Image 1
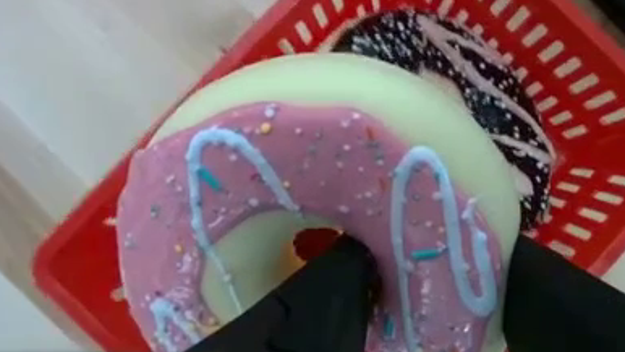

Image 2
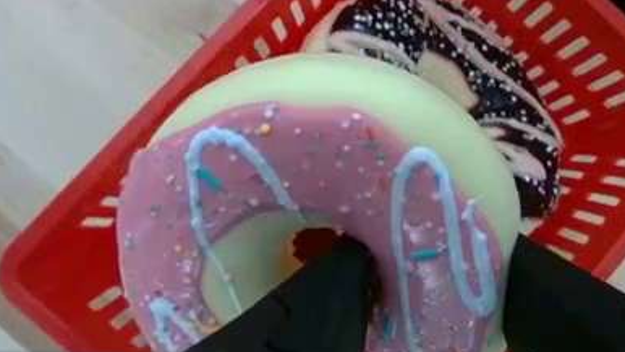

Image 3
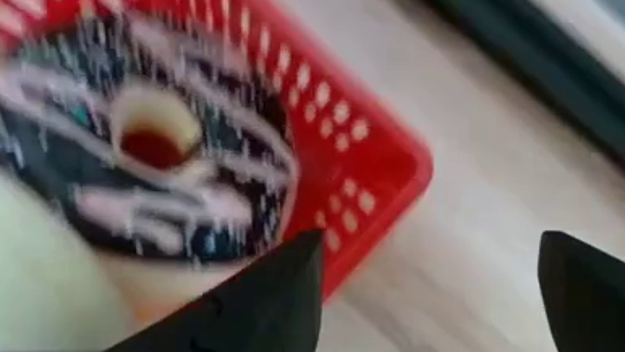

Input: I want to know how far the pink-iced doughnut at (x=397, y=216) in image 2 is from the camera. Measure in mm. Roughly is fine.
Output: approximately 87 mm
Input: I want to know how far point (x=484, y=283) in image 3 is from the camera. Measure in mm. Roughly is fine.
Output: approximately 189 mm
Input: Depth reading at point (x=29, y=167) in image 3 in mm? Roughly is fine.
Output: approximately 121 mm
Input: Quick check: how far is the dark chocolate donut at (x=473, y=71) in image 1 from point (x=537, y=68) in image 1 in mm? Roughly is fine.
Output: approximately 19 mm
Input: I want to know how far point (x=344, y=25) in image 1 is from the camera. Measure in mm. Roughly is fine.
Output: approximately 157 mm
